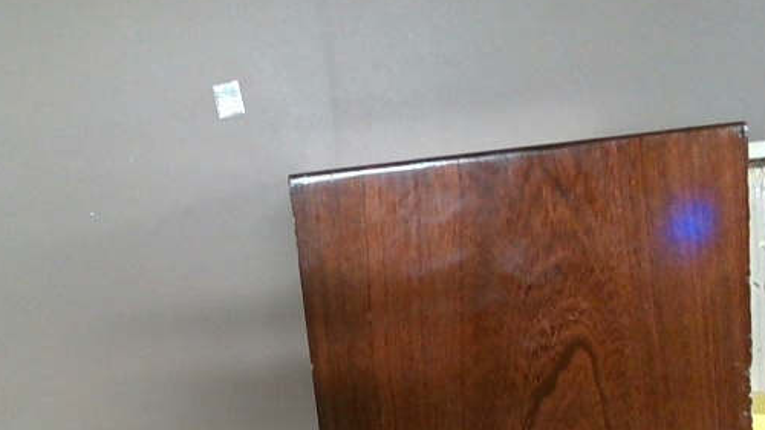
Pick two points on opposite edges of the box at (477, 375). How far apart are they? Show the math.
True size: about 25.2 cm
Opposite edges: (314, 380), (749, 369)
Apparent size = sqrt((749 - 314)^2 + (380 - 369)^2) = 435 px
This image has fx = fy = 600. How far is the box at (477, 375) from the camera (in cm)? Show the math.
Depth = focal length * true size / apparent size = 600 * 25.2 / 435 = 34.8 cm
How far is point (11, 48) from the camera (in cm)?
53.5
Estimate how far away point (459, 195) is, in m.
0.33
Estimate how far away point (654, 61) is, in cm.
51.8
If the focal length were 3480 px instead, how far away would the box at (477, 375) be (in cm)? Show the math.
Depth = focal length * true size / apparent size = 3480 * 25.2 / 435 = 201.6 cm
